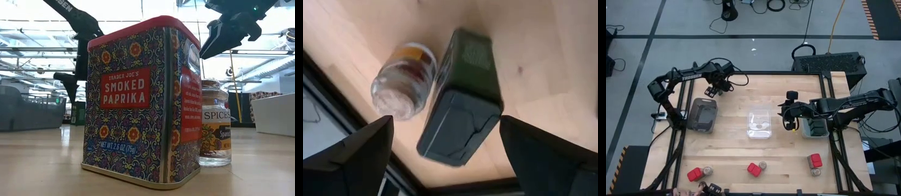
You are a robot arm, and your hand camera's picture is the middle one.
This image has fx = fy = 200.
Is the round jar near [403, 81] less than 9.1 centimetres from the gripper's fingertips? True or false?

true

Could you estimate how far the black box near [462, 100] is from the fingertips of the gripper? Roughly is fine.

Approximately 2 centimetres.

